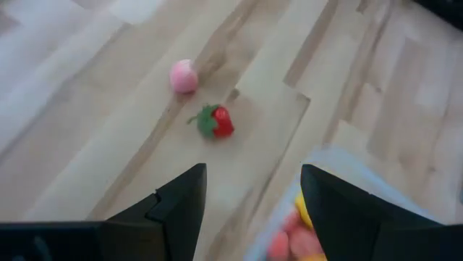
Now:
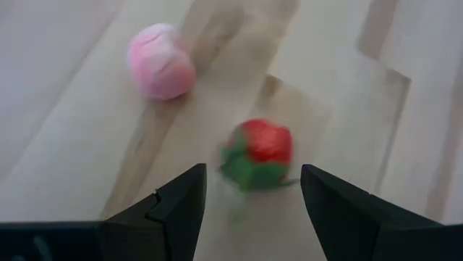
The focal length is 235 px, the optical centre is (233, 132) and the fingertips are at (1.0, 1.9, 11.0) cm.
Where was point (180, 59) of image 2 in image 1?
[192, 74]
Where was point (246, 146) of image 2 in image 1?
[212, 112]
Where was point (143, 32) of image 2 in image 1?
[179, 61]
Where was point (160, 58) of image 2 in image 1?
[184, 73]
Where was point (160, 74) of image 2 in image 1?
[183, 80]
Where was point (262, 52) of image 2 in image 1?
[233, 77]
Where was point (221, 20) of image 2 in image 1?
[215, 58]
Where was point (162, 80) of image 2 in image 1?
[183, 82]
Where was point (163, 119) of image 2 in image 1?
[180, 103]
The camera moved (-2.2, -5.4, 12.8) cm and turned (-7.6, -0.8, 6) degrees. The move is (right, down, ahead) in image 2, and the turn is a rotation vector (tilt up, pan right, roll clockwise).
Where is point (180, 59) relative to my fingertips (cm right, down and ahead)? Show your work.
Match in image 1: (192, 74)
Lens distortion: small, but the point shifts too little to triangulate reliably
Depth ≈ 10.2 cm
Right of the camera = (x - centre x) * depth / focal length = (180 - 233) * 10.2 / 235 = -2.3 cm
Down from the camera = (y - centre y) * depth / focal length = (59 - 132) * 10.2 / 235 = -3.2 cm
Offset = (right, down, depth) - fingertips = (-2.3, -3.2, 10.2) - (1.0, 1.9, 11.0) = (-3.3, -5.1, -0.8) cm
Is that point where the fingertips would close? no
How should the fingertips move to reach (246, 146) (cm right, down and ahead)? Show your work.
Match in image 1: (212, 112)
Lens distortion: small
Without the rotation = (212, 112) rotated by (7.6, 0.8, -6) degrees = (211, 82)
Parallax in y = 82 - 146 = -64 px
Pixels from centre = 82 - 132 = -50 px
Depth = (focal length * move down - pixels from centre * move ahead) / parallax = (235 * (-5.4) - (-50) * 12.8) / (-64) = (-1269 - (-640)) / (-64) = -629 / (-64) = 9.8 cm
Right of the camera = (x - centre x) * depth / focal length = (246 - 233) * 9.8 / 235 = 0.5 cm
Down from the camera = (y - centre y) * depth / focal length = (146 - 132) * 9.8 / 235 = 0.6 cm
Offset = (right, down, depth) - fingertips = (0.5, 0.6, 9.8) - (1.0, 1.9, 11.0) = (-0.5, -1.3, -1.2) cm
Is that point where the fingertips would close? maybe
